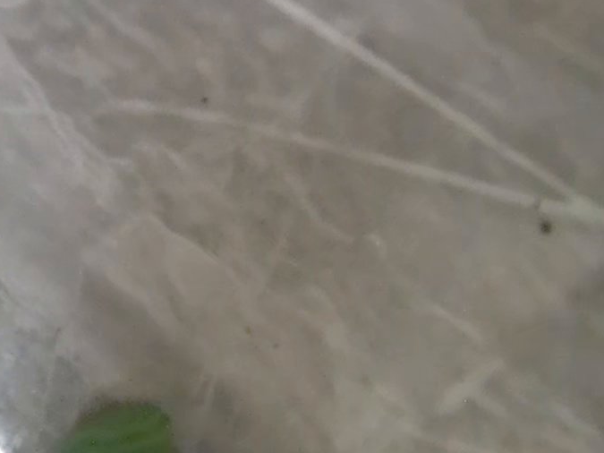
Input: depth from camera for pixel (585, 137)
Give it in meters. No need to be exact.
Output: 0.09 m
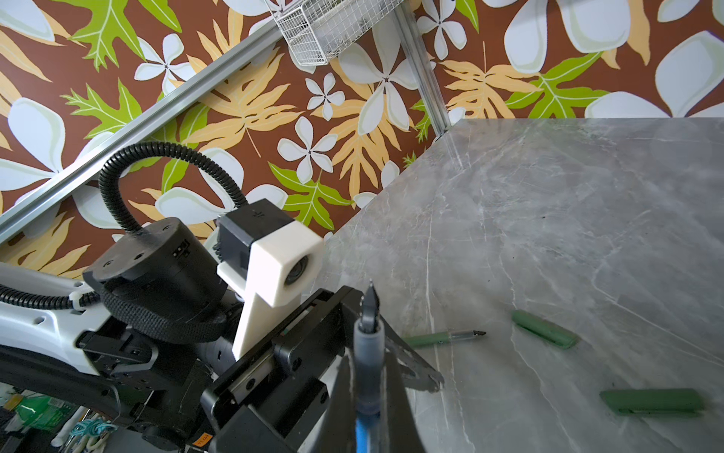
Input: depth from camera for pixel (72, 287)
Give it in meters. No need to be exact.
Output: 0.23 m
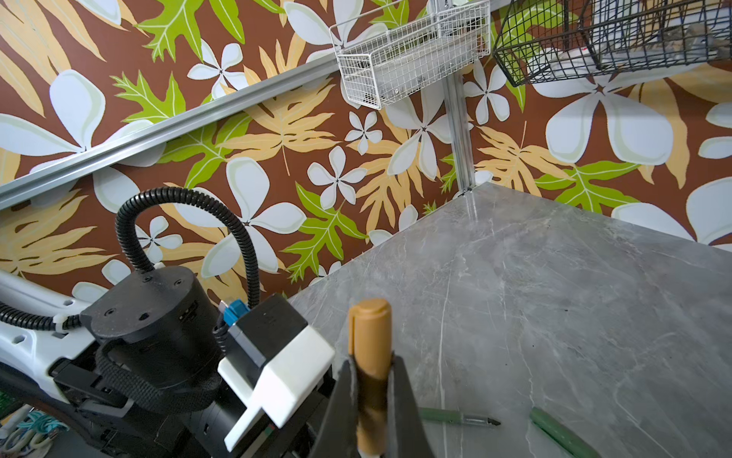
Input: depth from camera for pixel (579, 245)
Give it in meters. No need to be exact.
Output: 0.46 m
